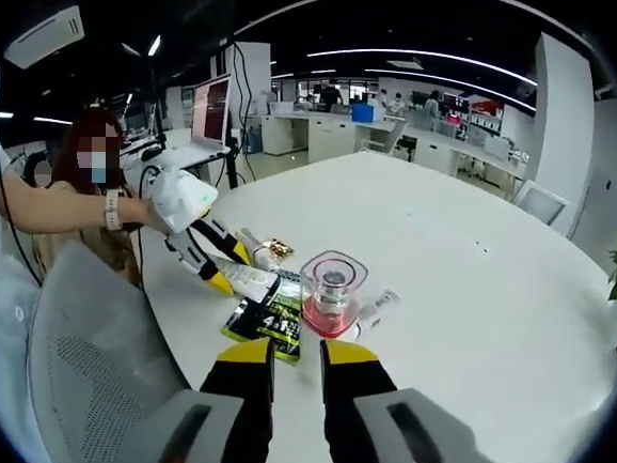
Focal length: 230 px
Q: I want the one farther from the camera, the spot at column 165, row 185 or the spot at column 156, row 276.
A: spot at column 156, row 276
Q: Depth estimate for the spot at column 289, row 77, please. Report lengths in cm. Number only.
A: 502.1
Q: distance from camera to the spot at column 454, row 272? Report lengths in cm. Number only.
A: 36.8
Q: Determine the distance from the spot at column 414, row 345 to the spot at column 233, row 314. Report lengths in cm. Number only.
A: 25.8
Q: How much distance separates the camera from the spot at column 233, row 314? Report lengths in cm. Number only.
A: 29.4
